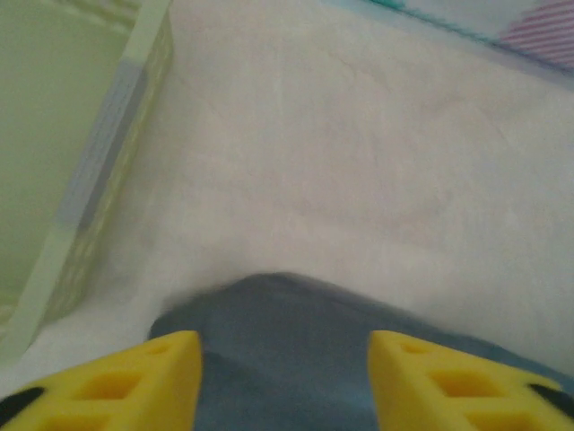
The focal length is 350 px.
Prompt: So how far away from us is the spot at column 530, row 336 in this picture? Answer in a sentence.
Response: The spot at column 530, row 336 sits about 26.7 centimeters away.

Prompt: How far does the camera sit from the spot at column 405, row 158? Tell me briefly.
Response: Approximately 26.6 centimeters.

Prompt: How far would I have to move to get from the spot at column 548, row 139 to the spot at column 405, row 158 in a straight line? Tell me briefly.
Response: Roughly 13.0 centimeters in a straight line.

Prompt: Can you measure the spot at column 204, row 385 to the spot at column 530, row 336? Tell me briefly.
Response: Looks like 24.4 centimeters.

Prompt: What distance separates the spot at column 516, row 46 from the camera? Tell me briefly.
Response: Roughly 30.2 centimeters from the viewpoint.

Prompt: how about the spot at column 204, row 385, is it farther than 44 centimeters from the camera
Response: No

